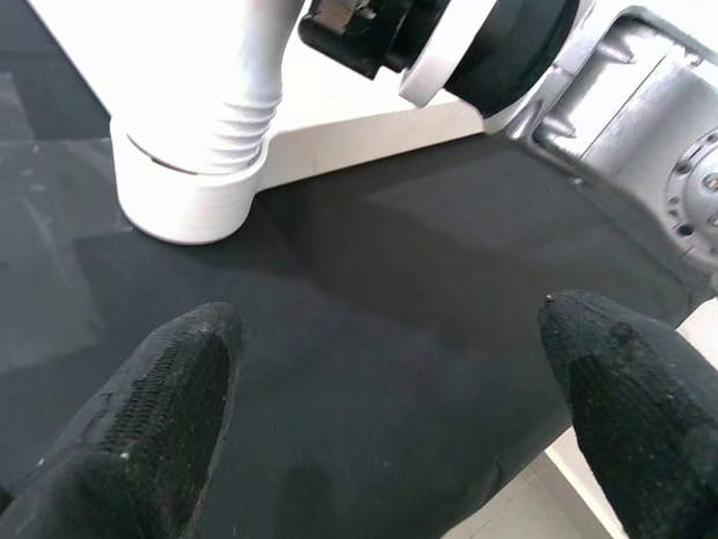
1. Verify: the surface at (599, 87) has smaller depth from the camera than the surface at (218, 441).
No
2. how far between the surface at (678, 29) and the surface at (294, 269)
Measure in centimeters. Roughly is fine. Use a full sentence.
The distance separating the surface at (678, 29) and the surface at (294, 269) is roughly 16 cm.
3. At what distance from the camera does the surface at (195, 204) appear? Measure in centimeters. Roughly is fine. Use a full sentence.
Relative to the camera, the surface at (195, 204) sits at a depth of 18 cm.
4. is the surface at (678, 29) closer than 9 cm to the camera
No
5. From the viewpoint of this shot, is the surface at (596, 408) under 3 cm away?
No
